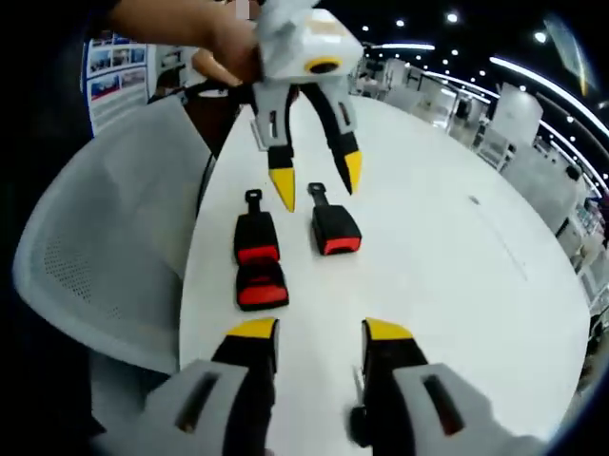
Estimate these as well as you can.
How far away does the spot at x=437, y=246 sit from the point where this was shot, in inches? 10.7 inches
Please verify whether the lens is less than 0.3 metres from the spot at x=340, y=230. Yes
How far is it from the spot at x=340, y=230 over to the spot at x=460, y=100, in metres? 5.893 metres
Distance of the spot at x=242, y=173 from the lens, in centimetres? 37.3 centimetres
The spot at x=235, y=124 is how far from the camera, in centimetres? 62.1 centimetres
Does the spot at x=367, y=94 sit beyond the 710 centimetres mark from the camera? No
